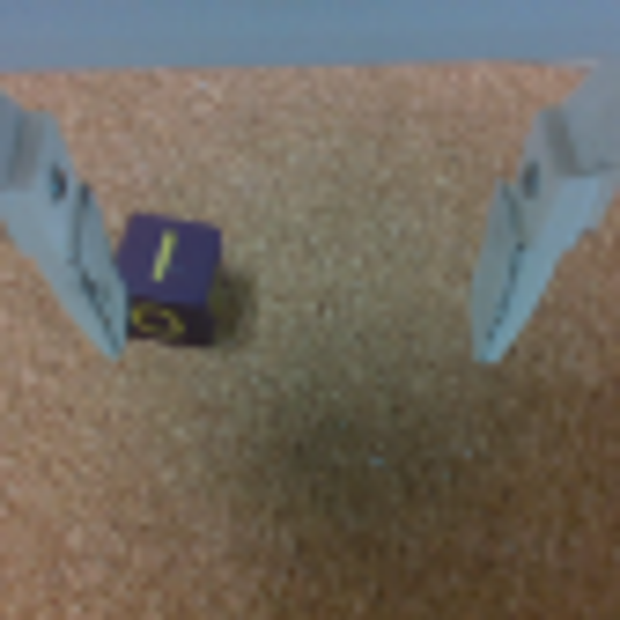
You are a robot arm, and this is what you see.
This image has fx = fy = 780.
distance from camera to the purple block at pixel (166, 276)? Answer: 27.6 cm or so.
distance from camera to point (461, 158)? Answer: 35.6 cm or so.
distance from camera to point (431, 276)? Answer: 32.5 cm or so.
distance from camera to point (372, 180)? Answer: 34.6 cm or so.
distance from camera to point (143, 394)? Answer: 29.2 cm or so.
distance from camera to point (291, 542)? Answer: 27.1 cm or so.
